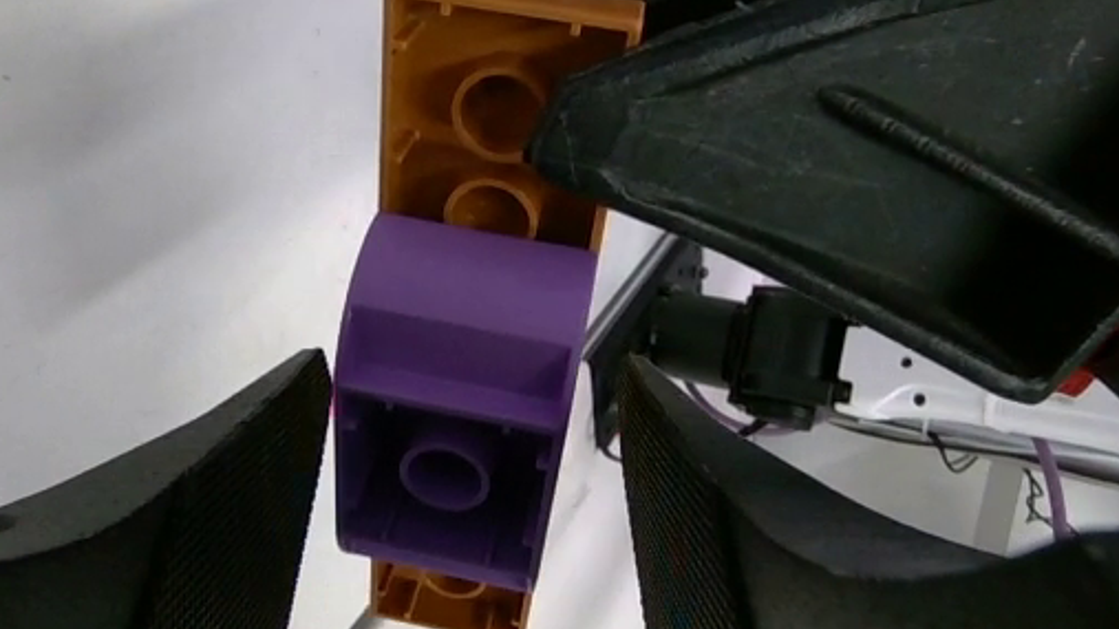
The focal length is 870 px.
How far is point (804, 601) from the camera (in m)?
0.060
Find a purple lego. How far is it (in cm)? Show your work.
Pixel: (464, 321)
Edge pixels: (336, 378), (566, 422)
Span in the image = √((566 − 336)² + (422 − 378)²) = 234 px
Actual span ≈ 3.1 cm
Distance = focal length × actual span / span in the image = 870 × 3.1 / 234 = 11.5 cm
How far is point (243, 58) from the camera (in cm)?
26.6
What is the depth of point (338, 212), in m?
0.318
